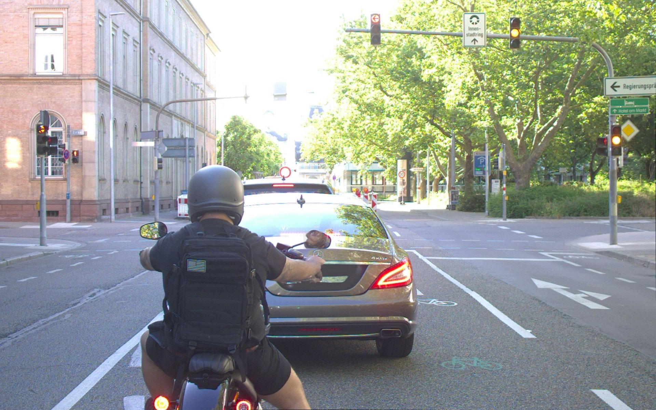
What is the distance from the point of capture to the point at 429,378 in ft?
30.7

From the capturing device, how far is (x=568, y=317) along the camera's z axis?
13829 millimetres

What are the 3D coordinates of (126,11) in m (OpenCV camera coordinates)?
(-8.26, -7.80, 48.50)

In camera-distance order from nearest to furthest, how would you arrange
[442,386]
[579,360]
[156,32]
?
1. [442,386]
2. [579,360]
3. [156,32]

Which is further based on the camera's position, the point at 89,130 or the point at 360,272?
the point at 89,130

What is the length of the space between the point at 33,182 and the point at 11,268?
26219mm

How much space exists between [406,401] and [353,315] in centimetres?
94

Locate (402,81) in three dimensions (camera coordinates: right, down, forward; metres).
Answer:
(5.08, -7.89, 77.73)

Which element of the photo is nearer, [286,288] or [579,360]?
[286,288]

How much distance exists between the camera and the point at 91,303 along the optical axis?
15534 millimetres

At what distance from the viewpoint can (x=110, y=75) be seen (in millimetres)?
50675

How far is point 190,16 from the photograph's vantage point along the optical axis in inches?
2949

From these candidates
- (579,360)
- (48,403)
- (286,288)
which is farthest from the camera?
(579,360)

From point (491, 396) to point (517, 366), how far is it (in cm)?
145

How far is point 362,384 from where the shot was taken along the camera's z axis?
8.90m

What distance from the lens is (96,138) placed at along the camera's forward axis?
4830cm

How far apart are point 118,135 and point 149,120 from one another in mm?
8815

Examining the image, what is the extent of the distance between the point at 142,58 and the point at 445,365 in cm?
4957

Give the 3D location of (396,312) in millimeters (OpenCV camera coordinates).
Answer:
(556, 874, 9201)

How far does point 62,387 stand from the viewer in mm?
8955

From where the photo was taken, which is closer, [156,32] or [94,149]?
[94,149]

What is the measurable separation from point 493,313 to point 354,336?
5279 mm

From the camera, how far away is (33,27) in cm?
4830
